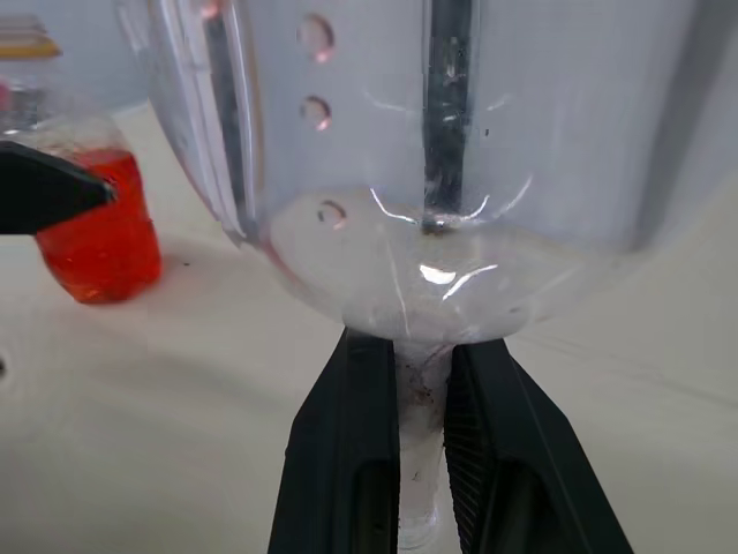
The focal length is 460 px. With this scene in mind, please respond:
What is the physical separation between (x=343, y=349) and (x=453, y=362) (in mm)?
18

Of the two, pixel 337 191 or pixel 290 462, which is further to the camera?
pixel 337 191

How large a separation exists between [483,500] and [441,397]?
0.73 inches

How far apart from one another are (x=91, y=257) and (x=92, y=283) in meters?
0.019

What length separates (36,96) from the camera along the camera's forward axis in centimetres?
23.3

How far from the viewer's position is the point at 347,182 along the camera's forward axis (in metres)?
0.085

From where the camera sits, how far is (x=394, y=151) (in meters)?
0.084

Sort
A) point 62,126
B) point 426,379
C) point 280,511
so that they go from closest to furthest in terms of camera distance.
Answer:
point 280,511, point 426,379, point 62,126

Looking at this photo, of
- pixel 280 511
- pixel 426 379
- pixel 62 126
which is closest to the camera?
pixel 280 511

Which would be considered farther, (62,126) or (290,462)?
(62,126)

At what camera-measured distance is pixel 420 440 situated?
79mm

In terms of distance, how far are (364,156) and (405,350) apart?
0.120ft

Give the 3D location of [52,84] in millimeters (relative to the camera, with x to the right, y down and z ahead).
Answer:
(-165, -102, 243)

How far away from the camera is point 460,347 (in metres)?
0.071

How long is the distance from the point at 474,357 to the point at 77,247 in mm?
277

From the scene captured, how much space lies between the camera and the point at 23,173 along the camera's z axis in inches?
5.64

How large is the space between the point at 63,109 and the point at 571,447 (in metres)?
0.289

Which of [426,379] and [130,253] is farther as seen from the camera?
[130,253]

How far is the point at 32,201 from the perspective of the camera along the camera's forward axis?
147 millimetres

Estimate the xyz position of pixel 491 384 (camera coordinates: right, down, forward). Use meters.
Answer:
(0.019, 0.016, 0.067)

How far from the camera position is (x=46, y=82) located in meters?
0.240

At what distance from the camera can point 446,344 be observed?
7.1 centimetres

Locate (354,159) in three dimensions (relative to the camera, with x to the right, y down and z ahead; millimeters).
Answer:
(-1, -21, 85)
